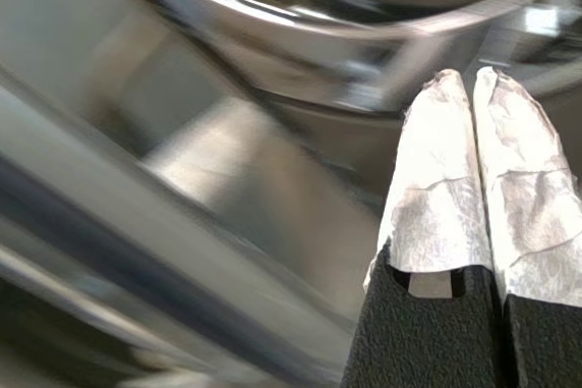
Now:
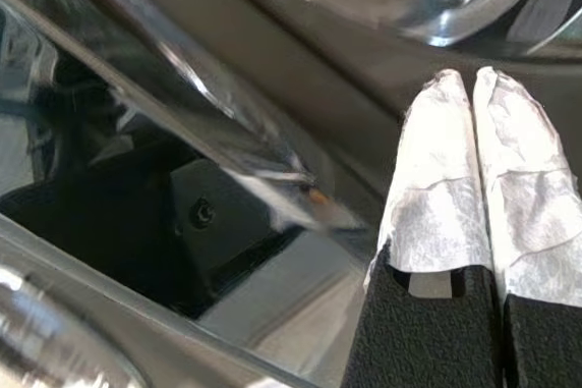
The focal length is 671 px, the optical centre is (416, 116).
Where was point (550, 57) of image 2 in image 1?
hidden
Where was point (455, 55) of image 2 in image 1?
[370, 120]
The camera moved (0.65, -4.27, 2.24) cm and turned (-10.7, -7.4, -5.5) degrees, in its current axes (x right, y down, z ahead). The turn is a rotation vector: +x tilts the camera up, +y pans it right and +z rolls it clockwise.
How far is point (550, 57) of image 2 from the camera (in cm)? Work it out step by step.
Same point in image 1: hidden, so can't triangulate
Estimated depth ≈ 39.6 cm
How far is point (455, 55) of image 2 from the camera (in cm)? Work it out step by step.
Same point in image 1: (370, 120)
Lens distortion: small
Corrected for the turn = (370, 120) rotated by (10.7, 7.4, 5.5) degrees = (463, -7)
Shift in y = -7 − 55 = -62 px
Pixels from centre = -7 − 116 = -123 px
Depth = (focal length × move down − pixels from centre × move ahead) / shift = (671 × (-4.27) − (-123) × 2.24) / (-62) = (-2865.17 − (-275.52)) / (-62) = -2589.65 / (-62) = 41.8 cm
